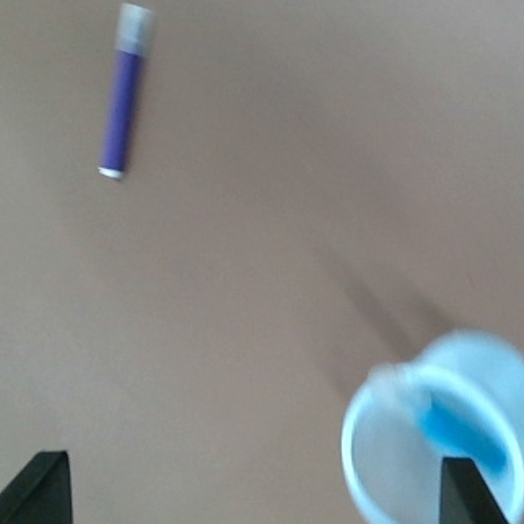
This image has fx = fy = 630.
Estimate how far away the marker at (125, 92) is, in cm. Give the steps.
Physical size ~ 13.1 cm
Endpoints: (114, 178), (137, 7)
Apparent size = sqrt((137 - 114)**2 + (178 - 7)**2) = 173 px
Distance from the camera = focal length * physical size / apparent size = 630 * 13.1 / 173 = 47.7 cm
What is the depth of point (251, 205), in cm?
44.5
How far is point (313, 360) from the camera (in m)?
0.430
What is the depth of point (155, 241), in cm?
49.1
